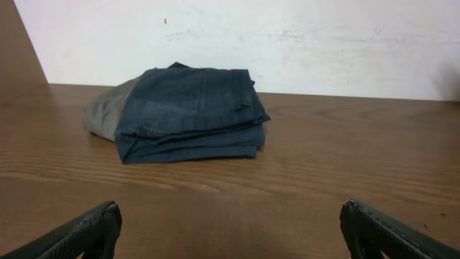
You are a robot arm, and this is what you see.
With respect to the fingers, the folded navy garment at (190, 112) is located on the left.
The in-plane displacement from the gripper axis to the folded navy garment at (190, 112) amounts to 7.0 centimetres left and 7.7 centimetres down.
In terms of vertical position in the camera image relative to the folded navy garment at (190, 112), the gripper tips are further down.
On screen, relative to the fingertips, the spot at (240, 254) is lower.
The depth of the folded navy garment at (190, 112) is 40.0 centimetres.
